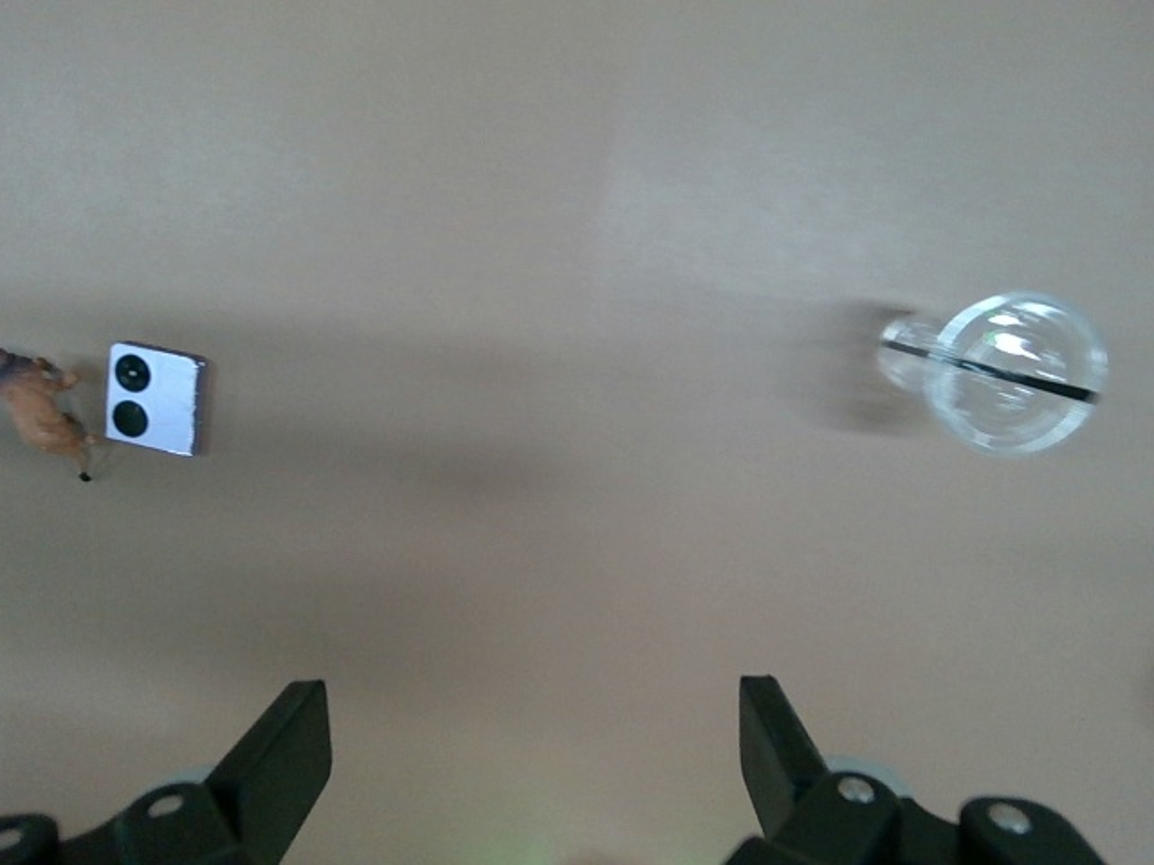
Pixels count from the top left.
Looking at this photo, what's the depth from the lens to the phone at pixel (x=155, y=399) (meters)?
The phone at pixel (x=155, y=399) sits about 0.581 meters away.
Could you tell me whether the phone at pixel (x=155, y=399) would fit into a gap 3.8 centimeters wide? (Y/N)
N
